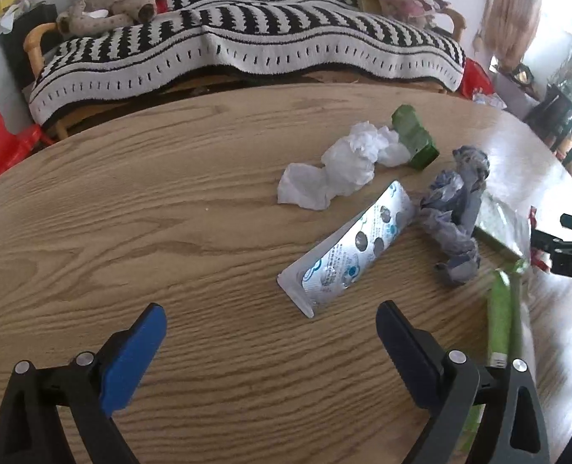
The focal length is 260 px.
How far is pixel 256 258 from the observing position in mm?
162

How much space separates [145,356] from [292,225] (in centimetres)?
12.5

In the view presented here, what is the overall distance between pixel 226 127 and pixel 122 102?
24.62 inches

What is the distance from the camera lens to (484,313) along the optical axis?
0.145 meters

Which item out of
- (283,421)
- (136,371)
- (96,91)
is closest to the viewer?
(136,371)

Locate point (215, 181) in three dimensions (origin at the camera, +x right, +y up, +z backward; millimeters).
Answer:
(-55, 40, -197)

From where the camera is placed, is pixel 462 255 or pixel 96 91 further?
pixel 96 91

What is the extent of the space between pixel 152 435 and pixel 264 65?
81.4 cm

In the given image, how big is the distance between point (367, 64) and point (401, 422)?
0.919m

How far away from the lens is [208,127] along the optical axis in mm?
239

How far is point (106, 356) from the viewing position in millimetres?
62

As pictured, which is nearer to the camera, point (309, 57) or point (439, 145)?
point (439, 145)

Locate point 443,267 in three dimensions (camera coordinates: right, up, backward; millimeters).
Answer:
(105, -23, -148)

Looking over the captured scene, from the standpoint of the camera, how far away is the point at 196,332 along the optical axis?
132 millimetres

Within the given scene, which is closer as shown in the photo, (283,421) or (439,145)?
(283,421)

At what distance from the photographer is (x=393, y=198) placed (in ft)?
0.537

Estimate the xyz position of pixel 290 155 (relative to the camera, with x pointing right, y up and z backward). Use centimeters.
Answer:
(0.4, 6.6, -21.9)

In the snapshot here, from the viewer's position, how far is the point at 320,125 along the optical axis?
0.820 feet

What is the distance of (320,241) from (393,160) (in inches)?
4.22

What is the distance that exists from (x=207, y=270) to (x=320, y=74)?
0.782 m

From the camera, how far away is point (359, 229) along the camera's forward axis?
0.464 feet

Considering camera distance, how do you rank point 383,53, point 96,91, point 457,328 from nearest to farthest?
point 457,328 → point 96,91 → point 383,53

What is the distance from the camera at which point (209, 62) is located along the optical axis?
588mm
